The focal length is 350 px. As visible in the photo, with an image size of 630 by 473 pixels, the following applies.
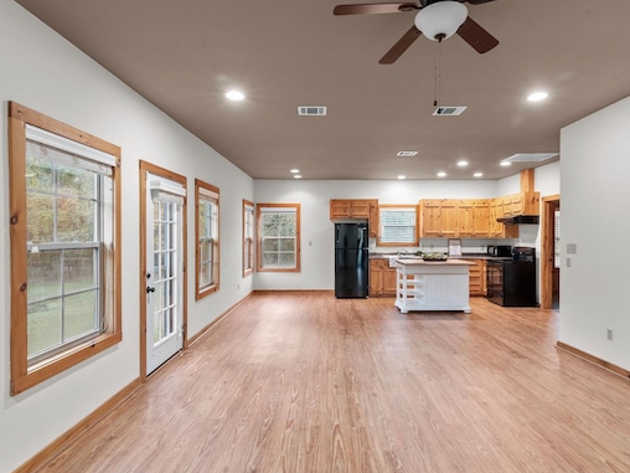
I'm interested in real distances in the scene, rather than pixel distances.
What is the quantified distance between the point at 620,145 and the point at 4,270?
4.95 m

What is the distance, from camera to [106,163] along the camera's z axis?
2.80 m

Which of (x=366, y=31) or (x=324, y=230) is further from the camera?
(x=324, y=230)

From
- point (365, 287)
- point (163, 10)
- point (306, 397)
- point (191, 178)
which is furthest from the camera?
point (365, 287)

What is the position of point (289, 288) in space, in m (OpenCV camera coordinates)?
(-0.57, 1.24, 8.29)

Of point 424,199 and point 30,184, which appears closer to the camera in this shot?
point 30,184

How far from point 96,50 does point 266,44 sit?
3.94 feet

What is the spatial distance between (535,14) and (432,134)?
2.52m

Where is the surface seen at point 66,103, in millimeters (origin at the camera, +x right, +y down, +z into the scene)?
(-1624, -869, 2423)

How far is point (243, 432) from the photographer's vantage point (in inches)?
94.7

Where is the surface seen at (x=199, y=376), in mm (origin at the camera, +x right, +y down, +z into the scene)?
(-1099, 1347, 3397)

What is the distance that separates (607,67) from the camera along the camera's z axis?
8.61 ft

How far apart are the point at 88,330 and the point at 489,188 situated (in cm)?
823

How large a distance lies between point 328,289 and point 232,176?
3.49 m

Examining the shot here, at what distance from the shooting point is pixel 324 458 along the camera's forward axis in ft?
6.85

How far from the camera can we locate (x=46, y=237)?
2.31 metres

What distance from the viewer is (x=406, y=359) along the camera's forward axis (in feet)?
12.4

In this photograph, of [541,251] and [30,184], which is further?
[541,251]

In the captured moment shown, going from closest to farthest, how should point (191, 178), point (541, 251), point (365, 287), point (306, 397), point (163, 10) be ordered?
1. point (163, 10)
2. point (306, 397)
3. point (191, 178)
4. point (541, 251)
5. point (365, 287)

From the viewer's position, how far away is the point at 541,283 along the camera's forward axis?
21.0 feet

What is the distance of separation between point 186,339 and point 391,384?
2.50 metres

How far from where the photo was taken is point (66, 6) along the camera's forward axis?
6.87ft

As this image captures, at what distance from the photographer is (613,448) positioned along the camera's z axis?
209 cm
